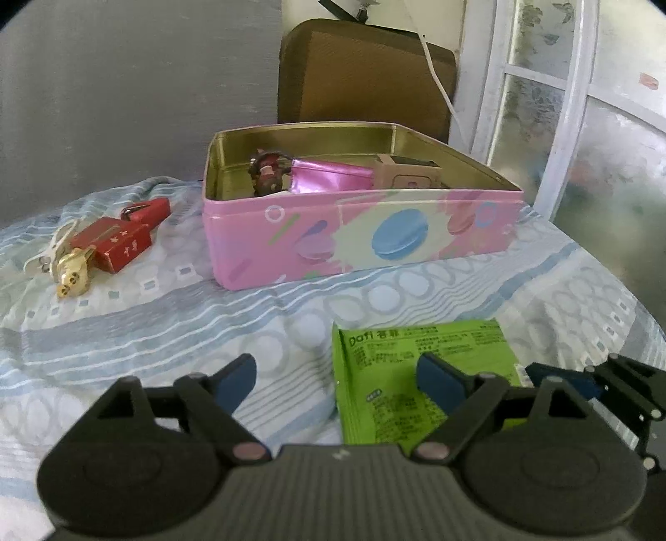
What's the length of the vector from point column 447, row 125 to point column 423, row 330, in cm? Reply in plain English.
Taking depth into account, point column 447, row 125 and point column 423, row 330 are 58.7 cm apart.
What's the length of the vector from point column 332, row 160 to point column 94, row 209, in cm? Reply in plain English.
Taking depth into account, point column 332, row 160 and point column 94, row 209 are 37.3 cm apart.
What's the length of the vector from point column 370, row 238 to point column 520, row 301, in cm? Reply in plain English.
Taking depth into account, point column 370, row 238 and point column 520, row 301 are 14.5 cm apart.
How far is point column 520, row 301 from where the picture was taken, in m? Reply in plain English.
The distance from the camera to point column 520, row 301 is 0.243 m.
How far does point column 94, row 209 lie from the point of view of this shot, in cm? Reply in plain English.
From where the picture was taken, point column 94, row 209 is about 30.3 cm away.
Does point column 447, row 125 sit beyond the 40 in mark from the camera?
No.
